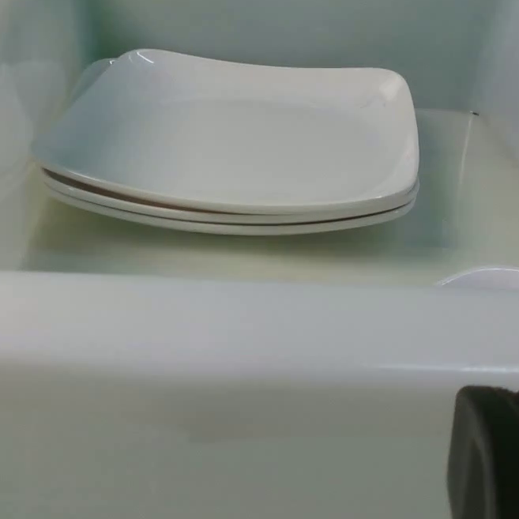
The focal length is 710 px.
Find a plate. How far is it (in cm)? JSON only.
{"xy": [361, 222], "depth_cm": 41.0}
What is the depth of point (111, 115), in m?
0.516
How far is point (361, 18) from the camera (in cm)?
58.5
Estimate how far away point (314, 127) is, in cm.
53.1
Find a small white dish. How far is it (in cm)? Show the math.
Pixel: (196, 133)
Endpoints: (60, 120), (418, 150)
Span in pixels = sqrt((418 - 60)^2 + (150 - 120)^2) = 359 px
Actual span: about 23.5 cm
Depth = focal length * actual span / span in pixels = 710 * 23.5 / 359 = 46.5 cm
